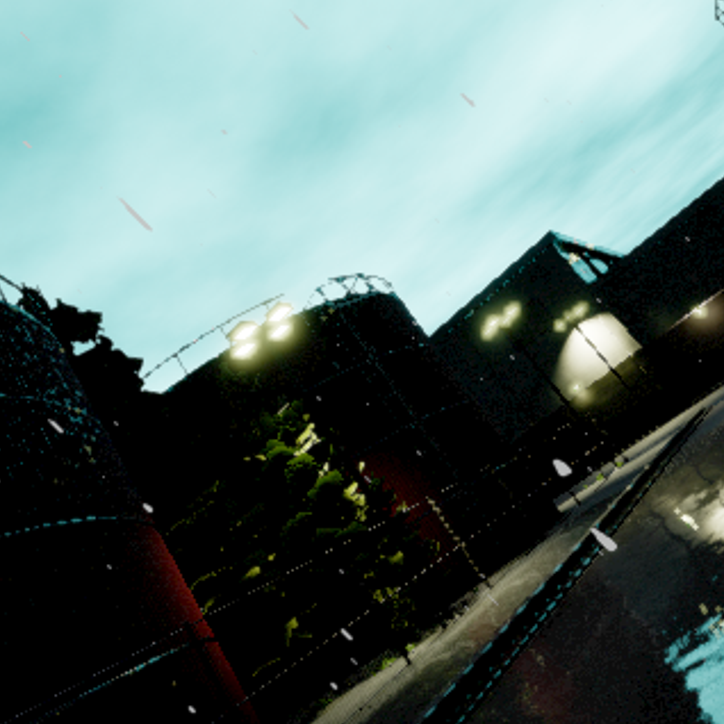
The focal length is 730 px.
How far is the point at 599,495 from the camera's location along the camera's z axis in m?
29.9

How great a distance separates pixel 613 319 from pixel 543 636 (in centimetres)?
4670

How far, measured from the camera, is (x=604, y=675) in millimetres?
7530

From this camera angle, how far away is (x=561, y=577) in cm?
1465

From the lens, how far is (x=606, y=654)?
817 centimetres

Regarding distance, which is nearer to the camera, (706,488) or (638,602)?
(638,602)

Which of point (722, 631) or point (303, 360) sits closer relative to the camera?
point (722, 631)

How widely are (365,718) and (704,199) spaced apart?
47.0m

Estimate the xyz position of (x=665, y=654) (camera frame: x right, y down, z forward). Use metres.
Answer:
(2.70, 2.60, 6.93)

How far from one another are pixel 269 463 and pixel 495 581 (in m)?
7.85

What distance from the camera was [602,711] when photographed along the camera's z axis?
21.6 feet

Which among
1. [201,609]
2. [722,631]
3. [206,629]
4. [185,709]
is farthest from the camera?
[201,609]

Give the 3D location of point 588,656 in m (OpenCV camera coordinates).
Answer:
(2.48, 3.25, 8.54)

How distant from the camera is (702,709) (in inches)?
211

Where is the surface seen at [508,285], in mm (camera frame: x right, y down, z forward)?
(11481, -6270, 58789)

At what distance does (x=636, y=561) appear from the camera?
12.1m

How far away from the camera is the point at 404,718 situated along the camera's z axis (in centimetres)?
1266

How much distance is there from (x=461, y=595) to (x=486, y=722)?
18.0 meters

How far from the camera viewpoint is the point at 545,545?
24.0 metres

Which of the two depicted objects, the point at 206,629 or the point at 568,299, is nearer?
the point at 206,629

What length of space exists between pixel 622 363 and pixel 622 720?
170ft

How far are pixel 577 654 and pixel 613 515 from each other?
10.7 metres

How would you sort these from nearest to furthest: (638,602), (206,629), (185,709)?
(638,602)
(185,709)
(206,629)
